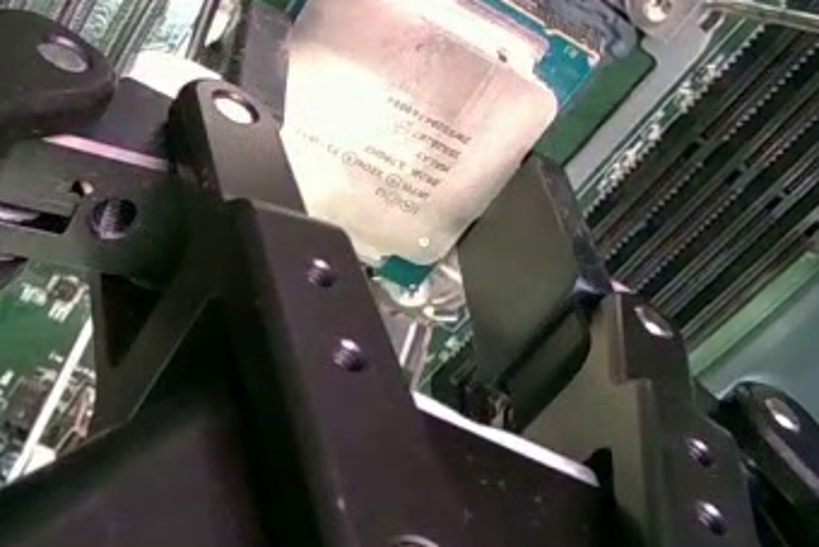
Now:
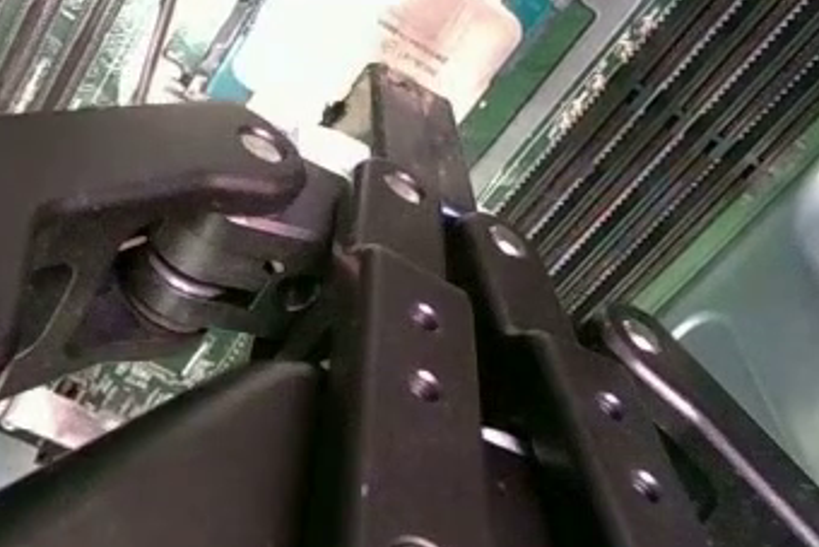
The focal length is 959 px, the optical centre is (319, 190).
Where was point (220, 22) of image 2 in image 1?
hidden
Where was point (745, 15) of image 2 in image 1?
[818, 67]
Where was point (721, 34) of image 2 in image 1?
[790, 85]
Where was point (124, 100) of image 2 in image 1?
hidden
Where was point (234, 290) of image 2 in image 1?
moved
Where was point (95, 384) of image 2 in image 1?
hidden
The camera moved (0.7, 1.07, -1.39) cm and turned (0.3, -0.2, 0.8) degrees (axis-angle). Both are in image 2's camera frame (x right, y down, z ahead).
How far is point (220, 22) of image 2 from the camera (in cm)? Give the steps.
Same point in image 1: hidden, so can't triangulate
Depth ≈ 18.2 cm
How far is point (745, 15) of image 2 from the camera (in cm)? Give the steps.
Same point in image 1: (818, 67)
Lens distortion: small
Without the rotation = (818, 67) rotated by (-0.3, 0.2, -0.8) degrees = (820, 65)
Shift in x = 820 - 745 = 75 px
Pixels from centre = 820 - 319 = 501 px
Depth = (focal length × move right - pixels from centre × move ahead) / shift = (959 × 0.7 - 501 × (-1.39)) / 75 = (671.3 - (-696.39)) / 75 = 1367.69 / 75 = 18.2 cm
